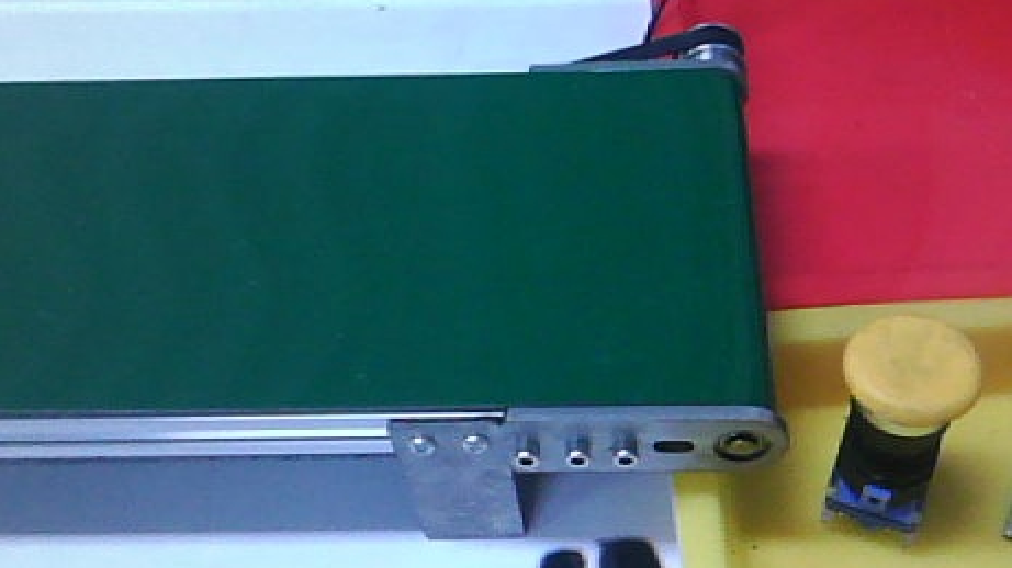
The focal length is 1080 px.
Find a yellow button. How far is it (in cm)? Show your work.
Position in the image: (909, 367)
Edge pixels: (844, 372), (980, 372)
Apparent size = 980 - 844 = 136 px
Actual size ≈ 3.7 cm
Depth = focal length * actual size / apparent size = 1080 * 3.7 / 136 = 29.4 cm
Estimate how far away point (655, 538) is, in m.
0.360
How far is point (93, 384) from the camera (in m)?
0.319
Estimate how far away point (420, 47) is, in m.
0.523
